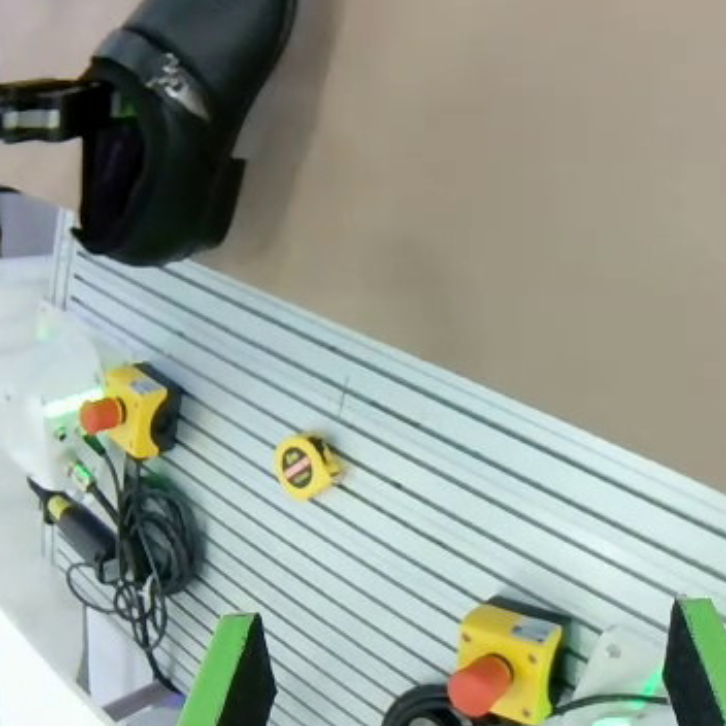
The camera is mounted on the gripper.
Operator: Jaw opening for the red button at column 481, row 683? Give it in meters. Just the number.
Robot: 0.049
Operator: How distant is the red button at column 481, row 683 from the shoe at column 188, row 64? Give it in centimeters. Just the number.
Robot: 45.5
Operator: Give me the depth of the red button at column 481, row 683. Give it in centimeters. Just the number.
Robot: 51.9
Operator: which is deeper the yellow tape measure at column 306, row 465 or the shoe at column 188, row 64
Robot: yellow tape measure
